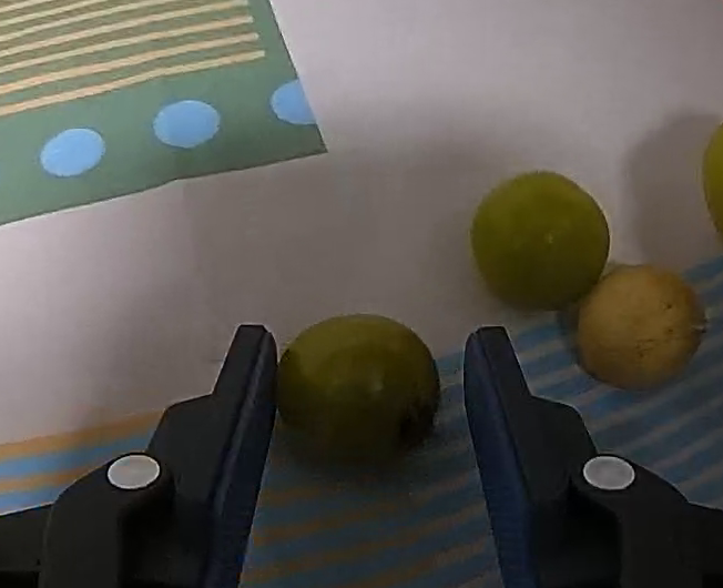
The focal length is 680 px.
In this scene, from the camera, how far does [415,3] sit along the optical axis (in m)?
0.200

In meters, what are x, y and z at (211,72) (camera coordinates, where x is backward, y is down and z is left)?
(-0.179, -0.060, 0.042)

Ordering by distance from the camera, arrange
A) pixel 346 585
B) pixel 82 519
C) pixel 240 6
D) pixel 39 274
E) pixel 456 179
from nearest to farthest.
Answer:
pixel 82 519 < pixel 346 585 < pixel 39 274 < pixel 456 179 < pixel 240 6

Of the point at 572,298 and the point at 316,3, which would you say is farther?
the point at 316,3

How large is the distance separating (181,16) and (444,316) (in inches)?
4.84

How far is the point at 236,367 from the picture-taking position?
0.107 m

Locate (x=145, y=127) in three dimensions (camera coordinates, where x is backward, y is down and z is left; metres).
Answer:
(-0.168, -0.042, 0.057)

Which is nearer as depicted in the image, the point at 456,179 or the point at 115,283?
the point at 115,283

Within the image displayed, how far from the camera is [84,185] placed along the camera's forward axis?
157mm

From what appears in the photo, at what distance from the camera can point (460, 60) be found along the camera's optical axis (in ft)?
0.615

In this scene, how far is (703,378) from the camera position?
13.9cm

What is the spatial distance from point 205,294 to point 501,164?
0.263 ft

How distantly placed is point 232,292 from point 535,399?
0.072 metres

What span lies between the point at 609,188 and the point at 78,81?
0.149 meters

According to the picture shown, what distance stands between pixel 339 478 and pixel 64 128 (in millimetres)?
115

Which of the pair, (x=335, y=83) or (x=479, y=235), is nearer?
(x=479, y=235)

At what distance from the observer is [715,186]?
0.117 metres

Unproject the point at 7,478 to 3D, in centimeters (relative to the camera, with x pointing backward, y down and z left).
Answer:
(-12.0, 4.0, 7.0)

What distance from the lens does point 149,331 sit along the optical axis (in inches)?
5.49

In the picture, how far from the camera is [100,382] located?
0.133m

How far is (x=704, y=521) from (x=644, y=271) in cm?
6.2

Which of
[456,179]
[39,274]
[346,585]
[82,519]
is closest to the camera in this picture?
[82,519]

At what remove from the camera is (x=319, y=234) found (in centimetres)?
15.4
